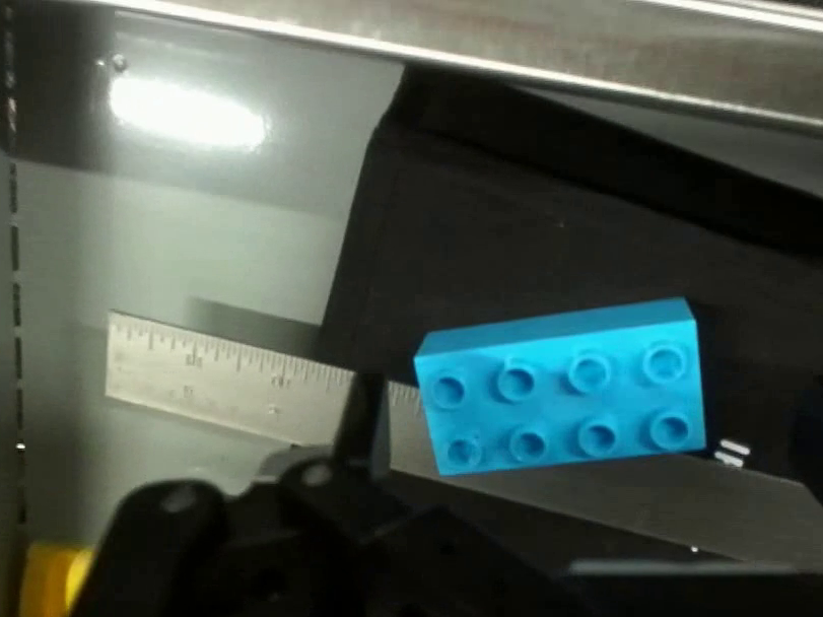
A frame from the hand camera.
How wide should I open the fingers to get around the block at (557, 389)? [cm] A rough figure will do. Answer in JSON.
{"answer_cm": 4}
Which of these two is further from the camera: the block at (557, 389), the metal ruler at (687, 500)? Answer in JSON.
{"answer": "metal ruler"}
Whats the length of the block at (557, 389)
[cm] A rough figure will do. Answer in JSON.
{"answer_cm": 8}
